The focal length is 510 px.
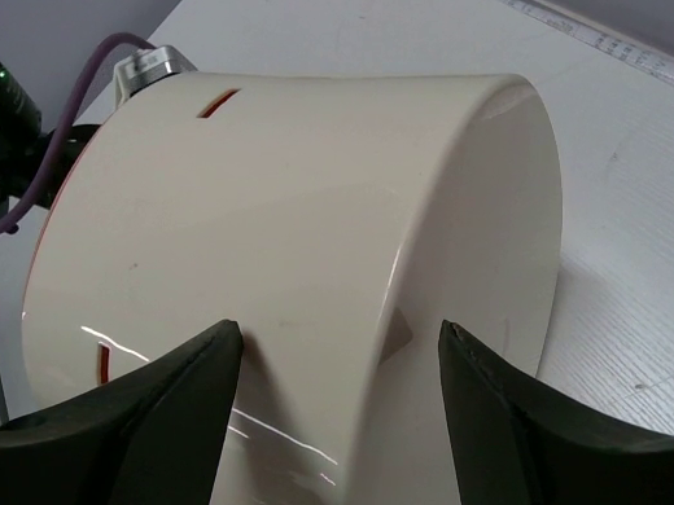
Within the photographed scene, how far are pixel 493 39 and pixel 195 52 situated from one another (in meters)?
0.414

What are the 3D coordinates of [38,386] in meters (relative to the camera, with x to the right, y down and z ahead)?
(-0.124, 0.056, 0.213)

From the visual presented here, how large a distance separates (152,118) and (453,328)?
0.515ft

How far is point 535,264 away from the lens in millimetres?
240

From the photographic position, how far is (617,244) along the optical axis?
34.0 centimetres

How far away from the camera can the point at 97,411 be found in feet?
0.269

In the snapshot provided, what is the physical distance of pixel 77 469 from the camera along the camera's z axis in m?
0.065

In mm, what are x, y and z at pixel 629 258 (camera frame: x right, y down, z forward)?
(198, 4, 333)

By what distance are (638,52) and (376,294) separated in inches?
15.02

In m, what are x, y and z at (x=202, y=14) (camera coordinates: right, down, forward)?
(-0.185, -0.328, 0.723)

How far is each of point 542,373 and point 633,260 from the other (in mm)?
98

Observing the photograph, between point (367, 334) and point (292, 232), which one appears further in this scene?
point (292, 232)

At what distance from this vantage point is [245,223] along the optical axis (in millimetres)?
165

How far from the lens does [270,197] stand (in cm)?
16.5

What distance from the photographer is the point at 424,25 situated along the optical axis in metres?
0.508

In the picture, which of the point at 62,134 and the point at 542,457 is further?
the point at 62,134

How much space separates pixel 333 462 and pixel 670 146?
0.348 meters

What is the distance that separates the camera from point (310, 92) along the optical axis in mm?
192

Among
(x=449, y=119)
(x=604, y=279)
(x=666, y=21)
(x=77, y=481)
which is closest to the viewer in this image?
(x=77, y=481)

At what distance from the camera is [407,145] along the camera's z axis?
15.1 centimetres

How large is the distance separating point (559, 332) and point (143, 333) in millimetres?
274

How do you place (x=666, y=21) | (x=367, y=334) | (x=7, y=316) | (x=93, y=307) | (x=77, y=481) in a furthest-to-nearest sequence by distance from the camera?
(x=7, y=316), (x=666, y=21), (x=93, y=307), (x=367, y=334), (x=77, y=481)
